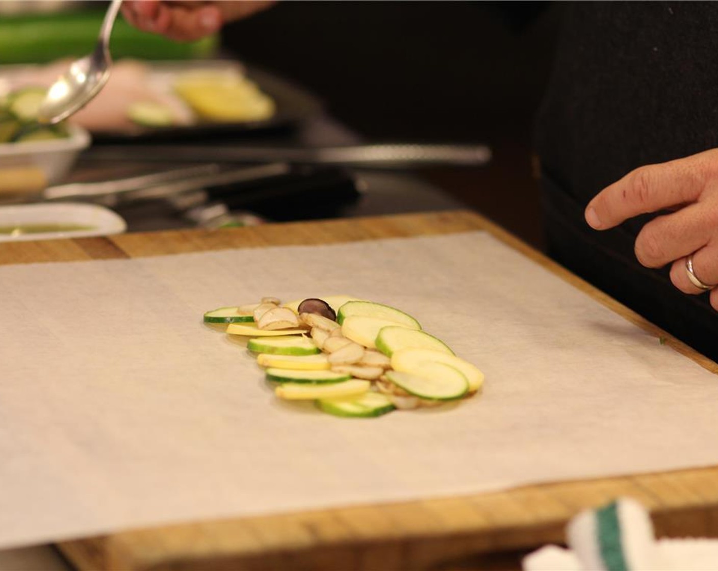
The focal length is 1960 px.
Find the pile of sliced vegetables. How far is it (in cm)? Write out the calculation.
Position in the image: (350, 356)
Opposite edges: (204, 319), (480, 386)
Size in pixels = √((480 − 204)² + (386 − 319)²) = 284 px
Real size ≈ 15.0 cm
Distance = focal length × real size / size in pixels = 1960 × 15.0 / 284 = 103.5 cm
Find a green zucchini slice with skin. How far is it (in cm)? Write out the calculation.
Position in the image: (305, 375)
Opposite edges: (266, 374), (351, 377)
Size in pixels = √((351 − 266)² + (377 − 374)²) = 85 px
Real size ≈ 4.4 cm
Distance = focal length × real size / size in pixels = 1960 × 4.4 / 85 = 101.5 cm
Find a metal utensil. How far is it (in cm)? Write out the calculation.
Position in the image: (309, 155)
Opposite edges: (87, 155), (489, 155)
Size in pixels = 489 − 87 = 402 px
Real size ≈ 33.2 cm
Distance = focal length × real size / size in pixels = 1960 × 33.2 / 402 = 161.9 cm
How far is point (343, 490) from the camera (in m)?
0.91
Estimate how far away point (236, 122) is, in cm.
165.9
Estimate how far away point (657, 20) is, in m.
1.19
